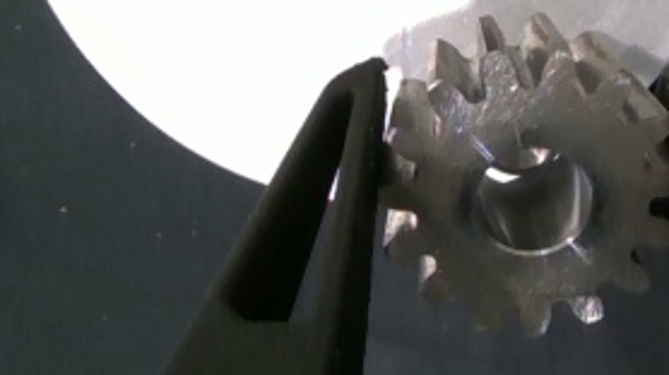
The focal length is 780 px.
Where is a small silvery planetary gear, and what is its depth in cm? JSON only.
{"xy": [535, 167], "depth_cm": 11.5}
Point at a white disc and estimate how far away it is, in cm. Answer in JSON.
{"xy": [215, 30], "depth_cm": 15.0}
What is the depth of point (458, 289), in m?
0.111
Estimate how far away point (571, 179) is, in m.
0.113
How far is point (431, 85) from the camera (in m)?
0.106
